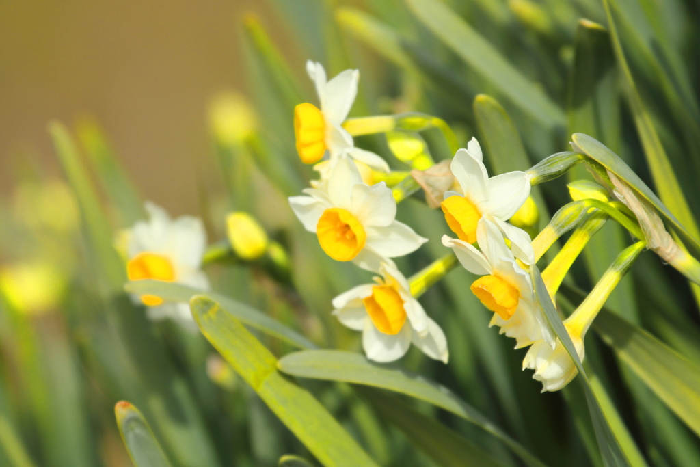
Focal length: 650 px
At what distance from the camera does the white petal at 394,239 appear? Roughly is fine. 16 cm.
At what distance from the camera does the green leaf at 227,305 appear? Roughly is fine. 19 cm.
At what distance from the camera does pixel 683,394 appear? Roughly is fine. 17 cm.
